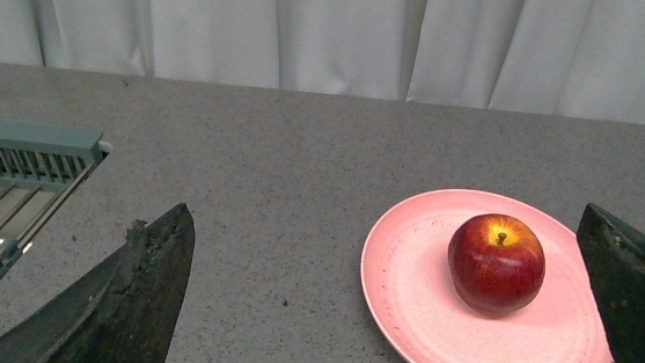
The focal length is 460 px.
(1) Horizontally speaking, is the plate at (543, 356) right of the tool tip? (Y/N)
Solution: Y
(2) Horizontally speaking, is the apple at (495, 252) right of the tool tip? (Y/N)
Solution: Y
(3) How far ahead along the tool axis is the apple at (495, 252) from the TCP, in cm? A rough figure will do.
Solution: 19 cm
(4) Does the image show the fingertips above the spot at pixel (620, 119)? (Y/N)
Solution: N
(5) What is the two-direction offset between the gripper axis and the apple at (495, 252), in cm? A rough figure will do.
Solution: 12 cm right, then 20 cm down
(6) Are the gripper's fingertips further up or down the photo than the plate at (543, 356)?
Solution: up
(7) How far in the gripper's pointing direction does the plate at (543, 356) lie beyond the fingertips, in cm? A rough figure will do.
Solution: 15 cm
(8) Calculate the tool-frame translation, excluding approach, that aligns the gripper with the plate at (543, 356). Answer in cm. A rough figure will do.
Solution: 16 cm right, then 27 cm down
